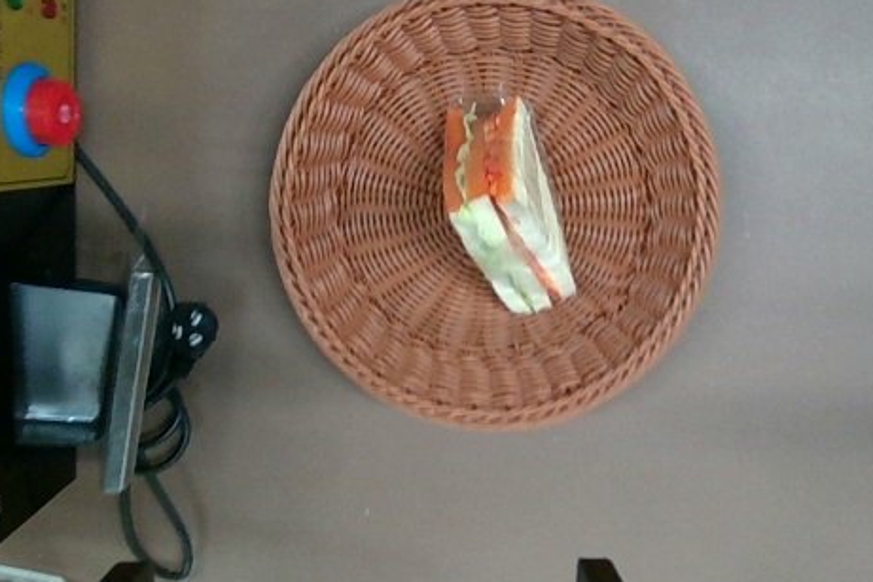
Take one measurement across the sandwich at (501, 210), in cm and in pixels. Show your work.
Real span ≈ 14.7 cm
Edges: (473, 101), (528, 311)
Apparent span = √((528 − 473)² + (311 − 101)²) = 217 px
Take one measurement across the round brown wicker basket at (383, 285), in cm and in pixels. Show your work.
Real span ≈ 29.1 cm
Edges: (271, 204), (718, 204)
Apparent span = 718 − 271 = 447 px
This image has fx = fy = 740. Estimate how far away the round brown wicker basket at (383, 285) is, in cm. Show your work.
Depth = focal length × real span / apparent span = 740 × 29.1 / 447 = 48.2 cm
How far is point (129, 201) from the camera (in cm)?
53.1
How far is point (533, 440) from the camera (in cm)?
56.3
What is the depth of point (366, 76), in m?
0.483
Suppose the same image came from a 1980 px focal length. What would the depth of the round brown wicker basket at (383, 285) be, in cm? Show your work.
Depth = focal length × real span / apparent span = 1980 × 29.1 / 447 = 128.9 cm
